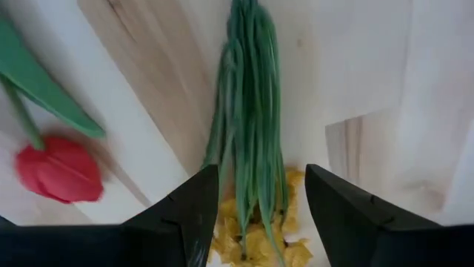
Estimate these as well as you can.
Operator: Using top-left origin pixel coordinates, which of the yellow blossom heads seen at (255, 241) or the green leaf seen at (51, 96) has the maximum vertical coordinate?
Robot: the yellow blossom heads
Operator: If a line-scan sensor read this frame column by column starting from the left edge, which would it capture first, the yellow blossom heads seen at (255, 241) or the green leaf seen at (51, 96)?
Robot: the green leaf
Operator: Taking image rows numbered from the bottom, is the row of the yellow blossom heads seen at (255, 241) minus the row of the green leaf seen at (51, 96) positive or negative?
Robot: negative
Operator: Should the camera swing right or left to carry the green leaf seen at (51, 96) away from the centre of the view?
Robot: right
